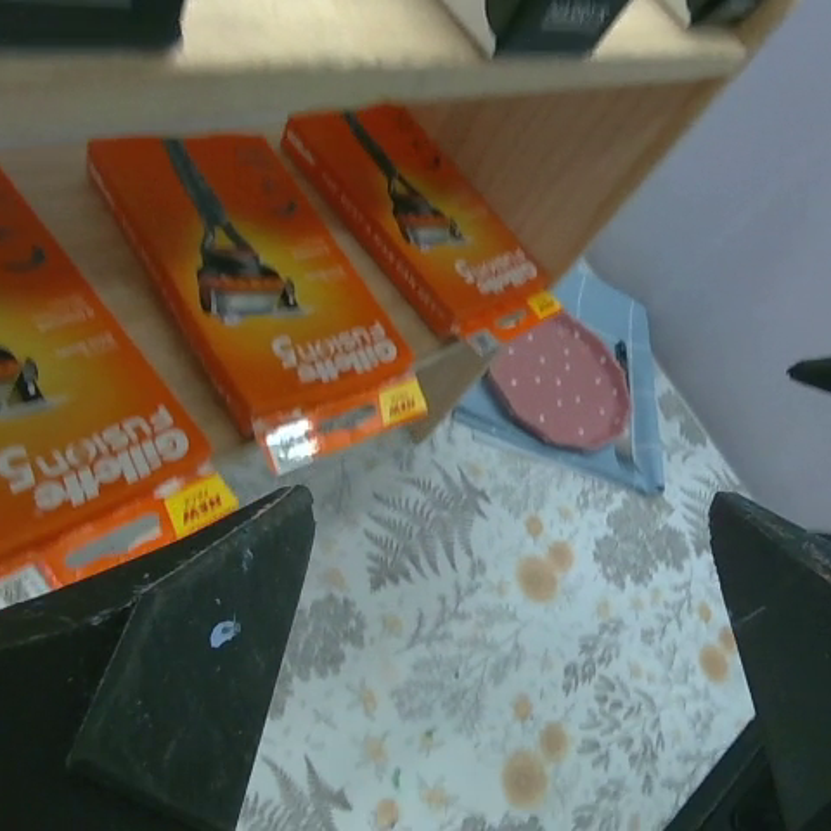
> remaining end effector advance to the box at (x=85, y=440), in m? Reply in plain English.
The axial distance from the jaws to the box at (x=85, y=440) is 0.083 m.
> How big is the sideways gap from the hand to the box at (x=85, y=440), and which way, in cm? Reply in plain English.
The left-right offset of the box at (x=85, y=440) with respect to the end effector is 17.1 cm left.
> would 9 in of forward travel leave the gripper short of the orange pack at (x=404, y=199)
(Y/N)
Y
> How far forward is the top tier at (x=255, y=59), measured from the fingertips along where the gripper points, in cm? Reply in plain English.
The approach-axis offset between the TCP and the top tier at (x=255, y=59) is 6.8 cm.
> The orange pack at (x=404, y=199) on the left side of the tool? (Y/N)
Y
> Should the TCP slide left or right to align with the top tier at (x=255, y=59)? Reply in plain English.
With the gripper as reference, the top tier at (x=255, y=59) sits to the left.
